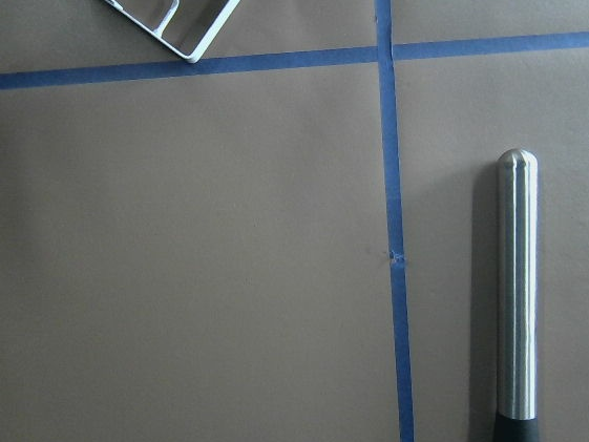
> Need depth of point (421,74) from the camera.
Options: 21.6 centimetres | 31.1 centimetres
31.1 centimetres
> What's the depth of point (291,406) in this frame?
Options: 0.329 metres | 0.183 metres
0.329 metres
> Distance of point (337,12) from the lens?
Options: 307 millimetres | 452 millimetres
307 millimetres
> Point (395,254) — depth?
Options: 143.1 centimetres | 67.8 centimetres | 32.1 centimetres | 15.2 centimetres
32.1 centimetres
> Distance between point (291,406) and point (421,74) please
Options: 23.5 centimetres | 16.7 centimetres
23.5 centimetres
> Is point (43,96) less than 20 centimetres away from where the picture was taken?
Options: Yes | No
No
